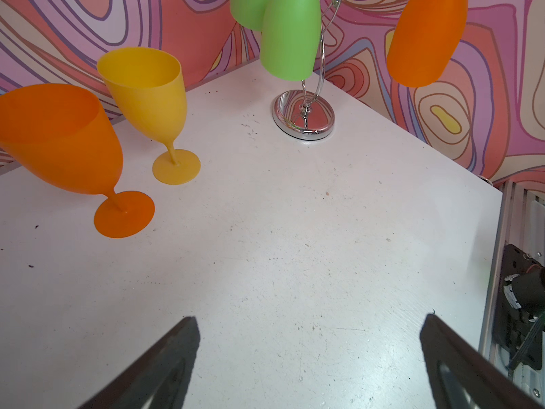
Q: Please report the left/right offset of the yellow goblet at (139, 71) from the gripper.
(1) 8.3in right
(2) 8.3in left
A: 2
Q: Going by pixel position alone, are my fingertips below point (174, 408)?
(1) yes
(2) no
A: 2
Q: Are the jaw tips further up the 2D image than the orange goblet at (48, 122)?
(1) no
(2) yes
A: 1
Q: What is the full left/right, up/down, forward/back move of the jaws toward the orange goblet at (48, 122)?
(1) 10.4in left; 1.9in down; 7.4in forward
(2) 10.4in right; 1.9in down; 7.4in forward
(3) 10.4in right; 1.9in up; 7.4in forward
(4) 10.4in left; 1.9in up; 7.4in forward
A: 4
